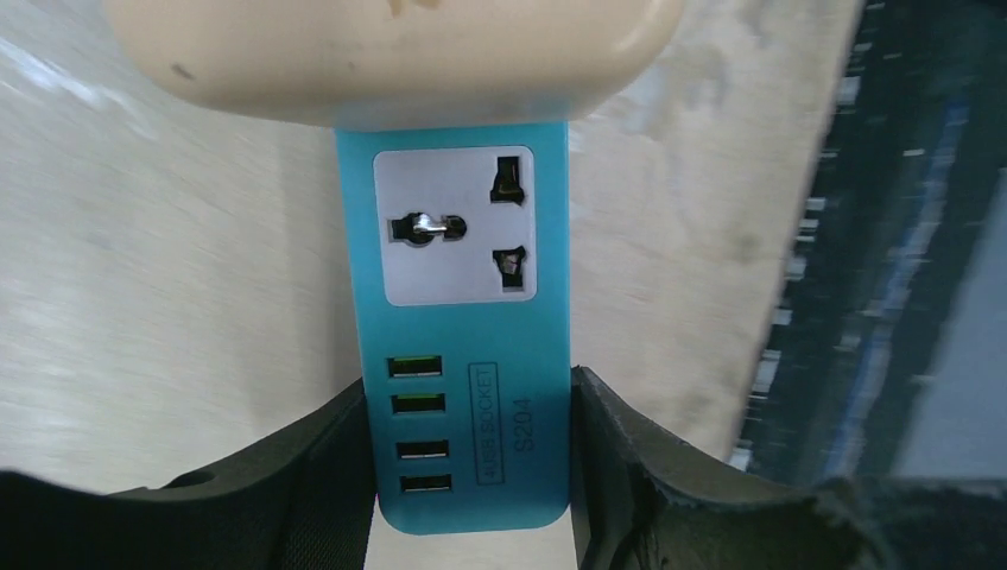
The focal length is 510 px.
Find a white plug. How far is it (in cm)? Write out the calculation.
Location: (463, 189)
Endpoints: (379, 229), (533, 222)
Span in pixels = √((533 − 379)² + (229 − 222)²) = 154 px
Actual span ≈ 3.3 cm
Distance from the camera = focal length × actual span / span in pixels = 510 × 3.3 / 154 = 10.9 cm
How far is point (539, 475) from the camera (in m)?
0.125
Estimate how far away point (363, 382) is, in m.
0.119
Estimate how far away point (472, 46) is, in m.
0.067
